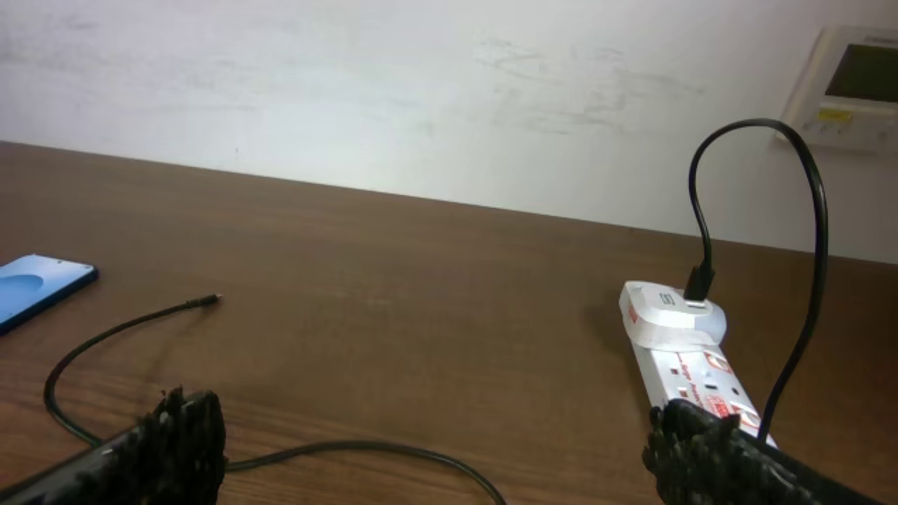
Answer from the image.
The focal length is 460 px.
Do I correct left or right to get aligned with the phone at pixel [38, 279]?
Left, as far as I can tell.
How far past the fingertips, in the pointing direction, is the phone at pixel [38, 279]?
262 millimetres in the pointing direction.
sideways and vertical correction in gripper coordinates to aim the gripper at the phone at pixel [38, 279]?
The gripper should go 345 millimetres left and 109 millimetres down.
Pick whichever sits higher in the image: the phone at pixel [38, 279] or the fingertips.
The phone at pixel [38, 279] is higher in the image.
